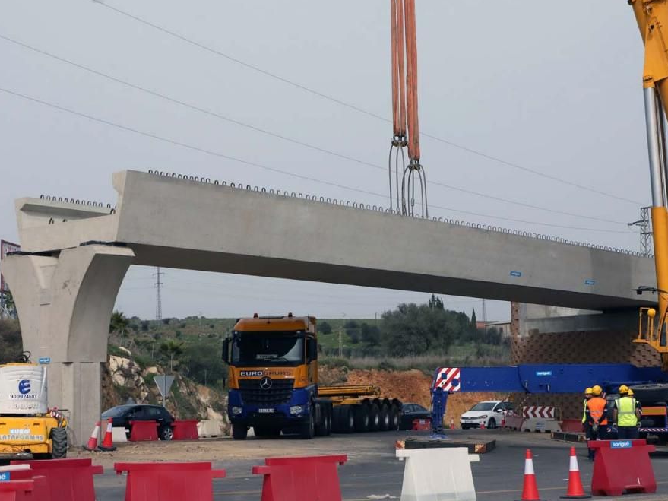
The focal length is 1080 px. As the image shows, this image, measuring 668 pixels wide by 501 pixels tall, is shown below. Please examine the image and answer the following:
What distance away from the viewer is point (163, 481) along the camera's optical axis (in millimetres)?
12636

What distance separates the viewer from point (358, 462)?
2486 cm

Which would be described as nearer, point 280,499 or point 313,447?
point 280,499

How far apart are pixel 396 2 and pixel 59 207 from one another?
1434 cm

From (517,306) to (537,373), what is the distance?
22.6 metres

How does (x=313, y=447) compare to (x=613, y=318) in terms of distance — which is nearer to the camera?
(x=313, y=447)

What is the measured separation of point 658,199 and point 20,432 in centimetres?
1769

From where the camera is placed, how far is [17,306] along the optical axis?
3036 cm

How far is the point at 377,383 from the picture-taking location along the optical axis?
79.4m

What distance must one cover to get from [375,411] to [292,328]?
38.7 feet

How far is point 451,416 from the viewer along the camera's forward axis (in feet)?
239

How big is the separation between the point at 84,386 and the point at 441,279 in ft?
40.9

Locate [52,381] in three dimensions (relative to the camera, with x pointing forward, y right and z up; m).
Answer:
(29.18, -7.59, -3.52)

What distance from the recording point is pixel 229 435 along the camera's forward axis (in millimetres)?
46511

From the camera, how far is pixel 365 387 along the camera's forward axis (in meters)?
44.7

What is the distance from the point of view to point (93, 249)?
27847mm

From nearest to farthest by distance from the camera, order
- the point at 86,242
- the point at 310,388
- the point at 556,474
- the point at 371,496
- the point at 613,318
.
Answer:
the point at 371,496, the point at 556,474, the point at 86,242, the point at 310,388, the point at 613,318

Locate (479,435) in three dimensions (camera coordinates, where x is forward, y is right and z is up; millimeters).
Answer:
(36860, 4967, -6319)

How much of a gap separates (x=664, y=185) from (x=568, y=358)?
2037cm

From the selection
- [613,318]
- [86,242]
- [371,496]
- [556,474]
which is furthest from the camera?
[613,318]

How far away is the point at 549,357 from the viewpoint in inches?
1946

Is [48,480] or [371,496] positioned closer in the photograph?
[48,480]

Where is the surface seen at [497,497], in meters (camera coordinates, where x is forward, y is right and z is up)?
(16.42, 2.49, -3.76)
